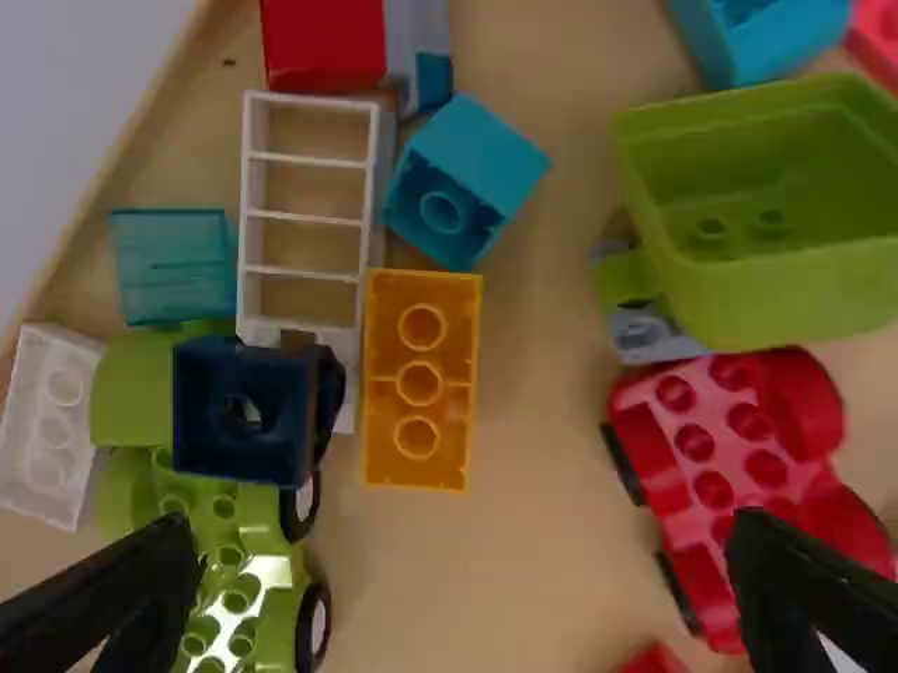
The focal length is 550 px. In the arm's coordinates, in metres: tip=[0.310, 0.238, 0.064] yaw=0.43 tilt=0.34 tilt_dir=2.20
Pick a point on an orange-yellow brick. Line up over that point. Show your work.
Orange-yellow brick: at (420, 447)
Spot straight below the gripper: (478, 433)
Offset right in the picture ≈ -0.017 m
Offset up in the picture ≈ -0.005 m
Picture right, in the arm's axes = (cos(yaw), sin(yaw)) = (cos(0.43), sin(0.43)) = (0.909, 0.417)
Picture up, in the arm's axes = (-sin(yaw), cos(yaw)) = (-0.417, 0.909)
Move = offset right · picture right + offset up · picture up = -0.017 · (0.909, 0.417) + (-0.005) · (-0.417, 0.909) = (-0.013, -0.012) m
Goal = tip + move = (0.310, 0.238) + (-0.013, -0.012) = (0.297, 0.226) m
Length of the move = √((-0.013)² + (-0.012)²) = 0.018 m
Lined up already (within 0.02 m)? 0.018 < 0.02, so yes
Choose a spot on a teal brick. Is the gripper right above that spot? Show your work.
Teal brick: at (483, 154)
Spot straight below the gripper: (478, 433)
Offset right in the picture ≈ 0.001 m
Offset up in the picture ≈ 0.077 m
Picture right, in the arm's axes = (cos(yaw), sin(yaw)) = (cos(0.43), sin(0.43)) = (0.909, 0.417)
Picture up, in the arm's axes = (-sin(yaw), cos(yaw)) = (-0.417, 0.909)
Move = offset right · picture right + offset up · picture up = 0.001 · (0.909, 0.417) + 0.077 · (-0.417, 0.909) = (-0.031, 0.070) m
Goal = tip + move = (0.310, 0.238) + (-0.031, 0.070) = (0.279, 0.308) m
Length of the move = √((-0.031)² + 0.070²) = 0.077 m
Lined up (within 0.02 m)? 0.077 ≥ 0.02, so no
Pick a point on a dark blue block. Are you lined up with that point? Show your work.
Dark blue block: at (239, 456)
Spot straight below the gripper: (478, 433)
Offset right in the picture ≈ -0.061 m
Offset up in the picture ≈ -0.001 m
Picture right, in the arm's axes = (cos(yaw), sin(yaw)) = (cos(0.43), sin(0.43)) = (0.909, 0.417)
Picture up, in the arm's axes = (-sin(yaw), cos(yaw)) = (-0.417, 0.909)
Move = offset right · picture right + offset up · picture up = -0.061 · (0.909, 0.417) + (-0.001) · (-0.417, 0.909) = (-0.055, -0.026) m
Goal = tip + move = (0.310, 0.238) + (-0.055, -0.026) = (0.255, 0.212) m
Length of the move = √((-0.055)² + (-0.026)²) = 0.061 m
Lined up (within 0.02 m)? 0.061 ≥ 0.02, so no
